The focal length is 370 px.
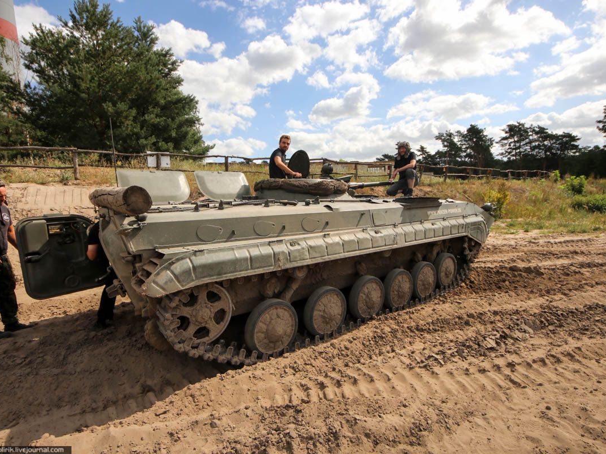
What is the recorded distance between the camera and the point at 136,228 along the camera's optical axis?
3175mm

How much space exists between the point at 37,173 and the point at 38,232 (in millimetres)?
9198

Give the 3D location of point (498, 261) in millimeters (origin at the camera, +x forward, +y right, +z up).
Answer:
(8473, 4378, -786)

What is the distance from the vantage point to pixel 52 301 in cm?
600

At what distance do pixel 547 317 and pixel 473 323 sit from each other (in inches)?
40.7

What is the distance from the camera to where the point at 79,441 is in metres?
2.81

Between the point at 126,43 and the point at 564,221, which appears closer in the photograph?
the point at 564,221

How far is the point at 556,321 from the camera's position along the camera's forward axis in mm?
5043

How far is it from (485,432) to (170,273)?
9.11 feet

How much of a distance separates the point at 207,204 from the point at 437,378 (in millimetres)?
3064

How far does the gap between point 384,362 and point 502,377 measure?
1.11 m

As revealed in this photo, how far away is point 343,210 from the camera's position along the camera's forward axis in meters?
4.80

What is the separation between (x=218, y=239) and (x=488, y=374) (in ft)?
9.77

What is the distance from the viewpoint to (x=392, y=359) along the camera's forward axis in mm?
4021

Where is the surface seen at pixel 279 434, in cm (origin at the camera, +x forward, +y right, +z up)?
(279, -18, -157)

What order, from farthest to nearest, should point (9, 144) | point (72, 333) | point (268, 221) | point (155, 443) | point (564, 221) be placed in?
point (9, 144), point (564, 221), point (72, 333), point (268, 221), point (155, 443)

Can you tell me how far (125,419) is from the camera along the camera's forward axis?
121 inches

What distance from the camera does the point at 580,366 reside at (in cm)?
388

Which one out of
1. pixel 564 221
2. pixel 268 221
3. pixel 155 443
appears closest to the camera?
pixel 155 443

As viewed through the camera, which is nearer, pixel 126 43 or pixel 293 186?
pixel 293 186

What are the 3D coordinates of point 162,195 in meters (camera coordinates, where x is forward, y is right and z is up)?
(5.06, -1.96, 0.44)

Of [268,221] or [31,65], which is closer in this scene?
[268,221]

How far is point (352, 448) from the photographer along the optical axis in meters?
2.67
